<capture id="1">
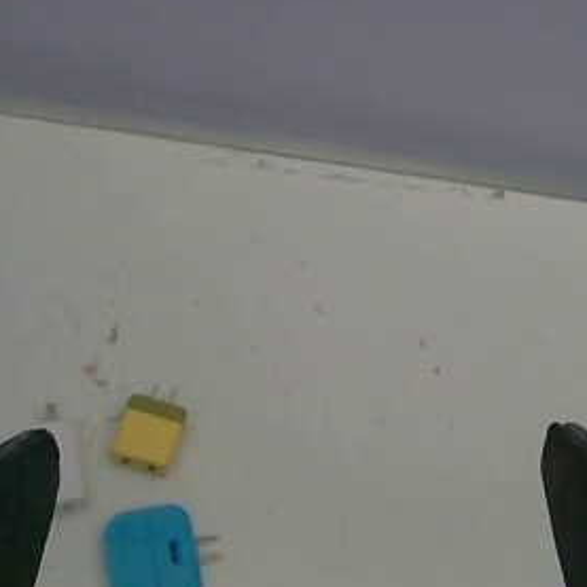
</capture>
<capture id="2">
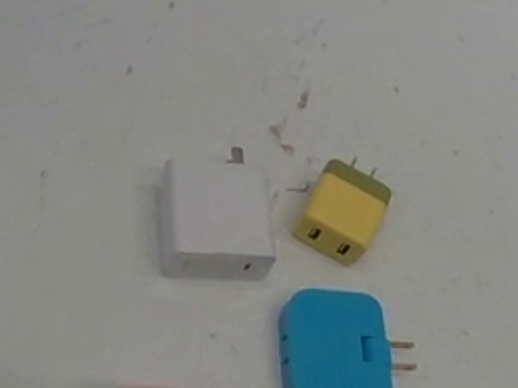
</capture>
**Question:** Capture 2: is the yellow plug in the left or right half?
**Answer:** Right

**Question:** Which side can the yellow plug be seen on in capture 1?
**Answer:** Left

